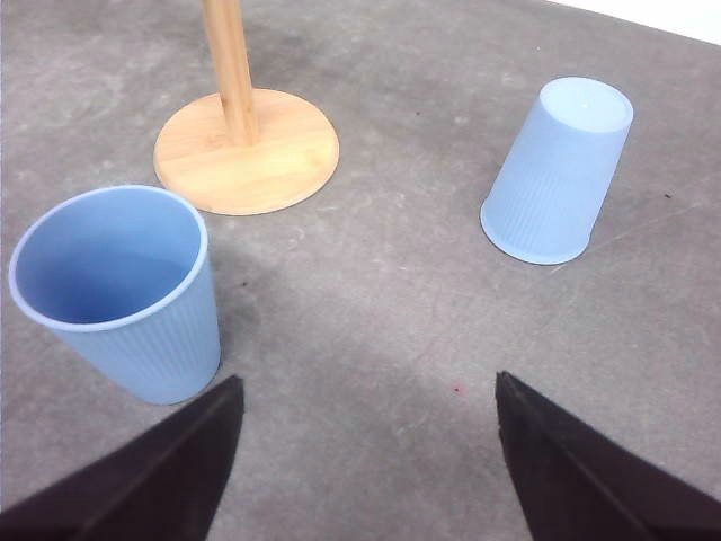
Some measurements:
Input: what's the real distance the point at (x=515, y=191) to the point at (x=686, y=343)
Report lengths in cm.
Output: 15.0 centimetres.
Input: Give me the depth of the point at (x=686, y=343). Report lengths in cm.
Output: 33.8 centimetres.
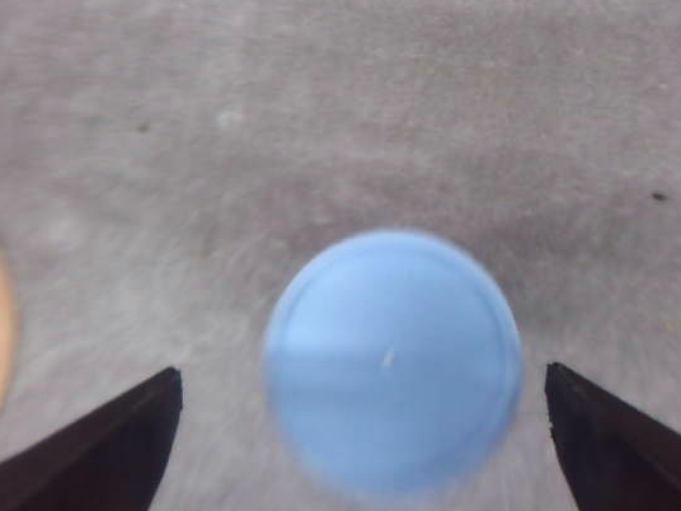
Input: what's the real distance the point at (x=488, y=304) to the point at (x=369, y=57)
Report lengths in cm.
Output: 17.1 centimetres.
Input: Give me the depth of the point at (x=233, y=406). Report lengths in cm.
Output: 23.6 centimetres.
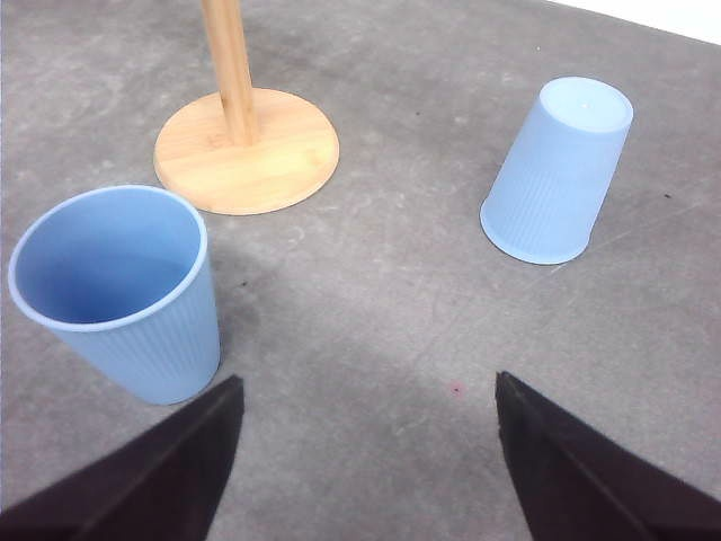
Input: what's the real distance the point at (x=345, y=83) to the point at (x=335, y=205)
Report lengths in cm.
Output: 16.7 centimetres.
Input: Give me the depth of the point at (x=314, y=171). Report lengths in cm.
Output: 40.9 centimetres.
